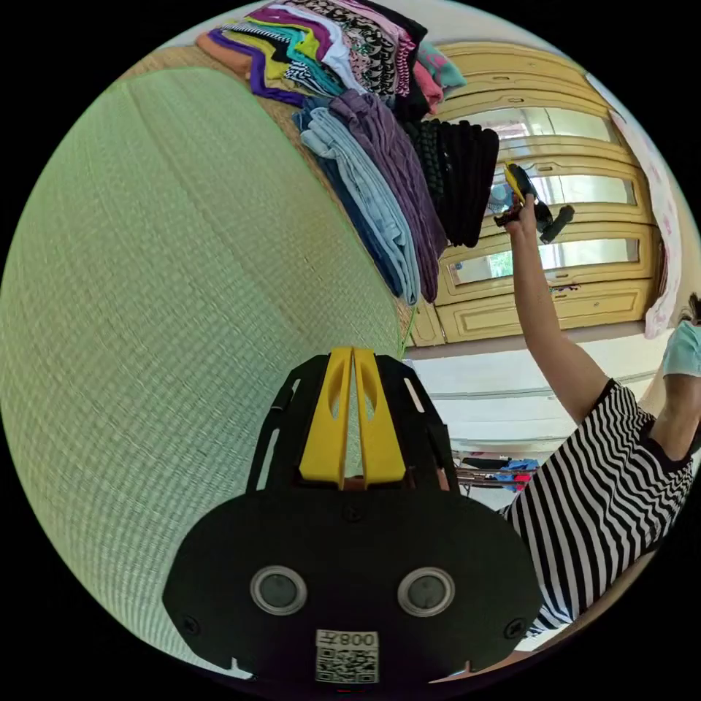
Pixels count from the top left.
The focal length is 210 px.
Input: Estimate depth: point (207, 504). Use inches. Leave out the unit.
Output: 4.8
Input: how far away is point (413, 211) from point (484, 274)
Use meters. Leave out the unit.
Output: 1.083
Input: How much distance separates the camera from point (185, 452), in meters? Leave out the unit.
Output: 0.120
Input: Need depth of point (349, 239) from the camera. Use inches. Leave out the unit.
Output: 12.7
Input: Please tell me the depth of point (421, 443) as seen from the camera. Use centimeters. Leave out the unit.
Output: 7.0
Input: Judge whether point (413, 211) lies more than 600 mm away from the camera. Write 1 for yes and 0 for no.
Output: 0
